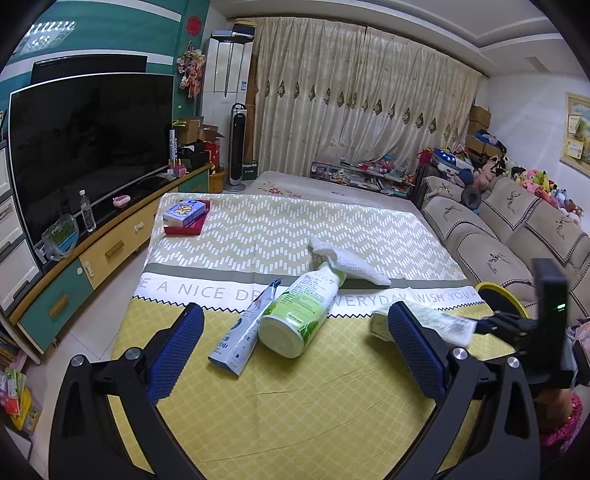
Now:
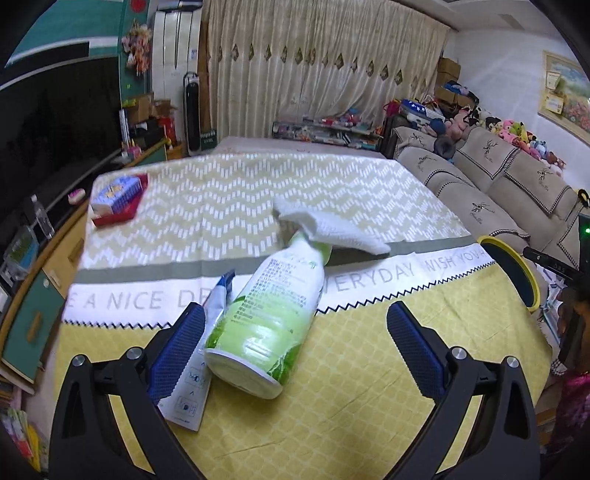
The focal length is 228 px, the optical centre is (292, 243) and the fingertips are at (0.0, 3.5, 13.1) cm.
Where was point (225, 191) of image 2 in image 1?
[273, 226]
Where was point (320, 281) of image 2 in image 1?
[335, 292]
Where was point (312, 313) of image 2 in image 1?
[326, 312]
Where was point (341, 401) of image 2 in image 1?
[338, 373]
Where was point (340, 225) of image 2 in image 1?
[354, 260]
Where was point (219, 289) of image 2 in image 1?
[270, 289]
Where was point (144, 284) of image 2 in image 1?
[210, 281]
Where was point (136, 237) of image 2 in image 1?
[203, 248]
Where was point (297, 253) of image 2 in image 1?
[322, 273]
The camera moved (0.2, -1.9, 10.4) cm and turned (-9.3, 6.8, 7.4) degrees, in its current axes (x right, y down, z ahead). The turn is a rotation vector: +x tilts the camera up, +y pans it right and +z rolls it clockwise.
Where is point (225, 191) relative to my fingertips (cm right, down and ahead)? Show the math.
Match in image 1: (273, 226)
Lens distortion: too large to triangulate
Depth by eye ≈ 33.5 cm
Right of the camera ≈ -10.3 cm
Down from the camera ≈ -8.2 cm
Offset = (right, down, depth) - fingertips = (-10.3, -8.2, 33.5) - (0.0, 3.5, 13.1) = (-10.3, -11.7, 20.4) cm
Between the fingers? no
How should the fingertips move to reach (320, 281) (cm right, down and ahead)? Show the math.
Match in image 1: (335, 292)
Lens distortion: small
Without the rotation = (335, 292) rotated by (9.3, -6.8, -7.4) degrees = (310, 250)
Shift in y = 250 - 281 = -31 px
Pixels from centre = 250 - 243 = 7 px
Depth = (focal length * move down - pixels from centre * move ahead) / shift = (228 * (-1.9) - 7 * 10.4) / (-31) = (-433.2 - 72.8) / (-31) = -506 / (-31) = 16.3 cm
Right of the camera = (x - centre x) * depth / focal length = (320 - 292) * 16.3 / 228 = 2.0 cm
Down from the camera = (y - centre y) * depth / focal length = (281 - 243) * 16.3 / 228 = 2.7 cm
Offset = (right, down, depth) - fingertips = (2.0, 2.7, 16.3) - (0.0, 3.5, 13.1) = (2.0, -0.8, 3.2) cm
Between the fingers? no
